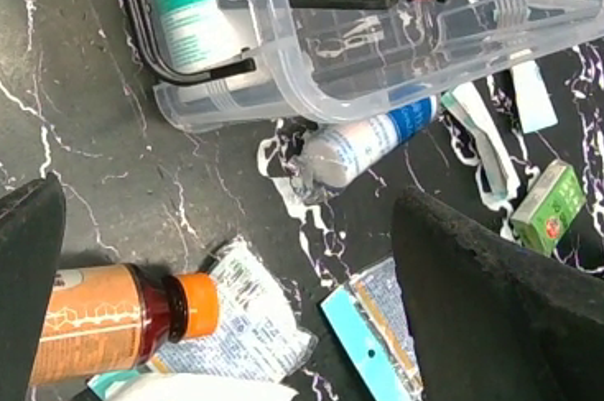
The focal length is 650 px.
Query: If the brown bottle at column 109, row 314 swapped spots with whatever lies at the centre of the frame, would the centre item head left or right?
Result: Left
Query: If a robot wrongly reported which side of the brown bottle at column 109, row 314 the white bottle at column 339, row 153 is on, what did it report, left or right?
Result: Left
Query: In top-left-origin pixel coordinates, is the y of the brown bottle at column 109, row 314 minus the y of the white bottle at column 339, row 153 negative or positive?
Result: Positive
